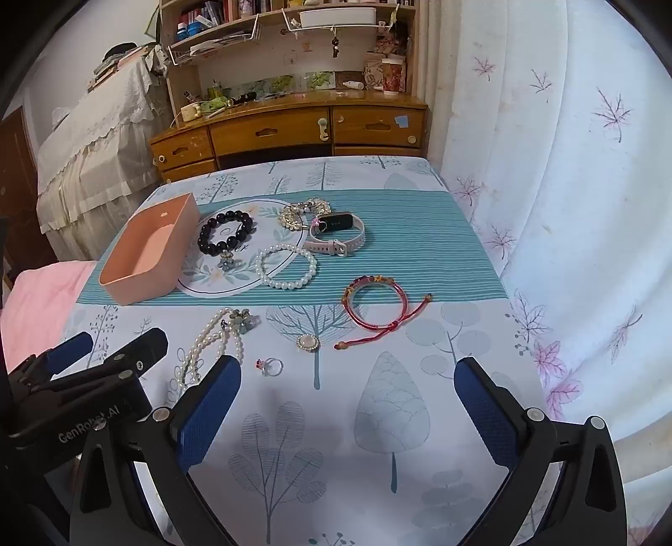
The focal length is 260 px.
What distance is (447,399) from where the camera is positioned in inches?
7.92

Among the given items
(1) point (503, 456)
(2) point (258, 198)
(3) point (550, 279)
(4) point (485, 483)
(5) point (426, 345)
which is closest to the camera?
(1) point (503, 456)

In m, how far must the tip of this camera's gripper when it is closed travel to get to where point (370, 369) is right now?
0.104

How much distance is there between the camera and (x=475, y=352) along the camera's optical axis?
229 millimetres

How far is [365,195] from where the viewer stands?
418mm

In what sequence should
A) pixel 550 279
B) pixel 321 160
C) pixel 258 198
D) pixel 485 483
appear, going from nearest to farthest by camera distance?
pixel 485 483
pixel 550 279
pixel 258 198
pixel 321 160

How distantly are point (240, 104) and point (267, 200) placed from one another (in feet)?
3.397

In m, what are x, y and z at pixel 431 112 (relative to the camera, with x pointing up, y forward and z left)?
(0.673, 0.777, -0.322)

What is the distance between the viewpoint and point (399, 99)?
2.767 ft

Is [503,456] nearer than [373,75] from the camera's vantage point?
Yes

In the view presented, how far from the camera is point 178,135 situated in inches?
33.50

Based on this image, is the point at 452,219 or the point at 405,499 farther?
the point at 452,219

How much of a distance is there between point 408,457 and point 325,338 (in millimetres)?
135

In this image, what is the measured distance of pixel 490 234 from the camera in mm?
504

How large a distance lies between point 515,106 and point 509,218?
23.1 centimetres

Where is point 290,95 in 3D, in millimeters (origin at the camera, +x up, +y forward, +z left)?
(972, 1010, 285)

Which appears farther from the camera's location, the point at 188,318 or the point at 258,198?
the point at 258,198

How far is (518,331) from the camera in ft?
0.790

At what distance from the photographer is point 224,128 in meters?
0.867

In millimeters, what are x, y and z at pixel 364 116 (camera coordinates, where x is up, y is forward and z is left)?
(672, 845, -69)

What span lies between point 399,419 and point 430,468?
0.052 m

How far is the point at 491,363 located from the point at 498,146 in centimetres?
45.0

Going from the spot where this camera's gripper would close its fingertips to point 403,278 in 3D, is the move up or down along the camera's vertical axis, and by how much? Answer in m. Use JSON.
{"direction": "up", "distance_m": 0.048}

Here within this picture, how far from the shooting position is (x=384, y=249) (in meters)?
0.327

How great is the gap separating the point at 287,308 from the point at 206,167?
113.2 centimetres

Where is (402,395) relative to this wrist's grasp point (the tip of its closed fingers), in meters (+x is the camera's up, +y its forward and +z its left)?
(-0.056, 0.078, -0.048)

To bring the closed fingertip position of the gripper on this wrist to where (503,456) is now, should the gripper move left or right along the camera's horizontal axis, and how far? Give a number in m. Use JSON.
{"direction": "right", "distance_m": 0.051}
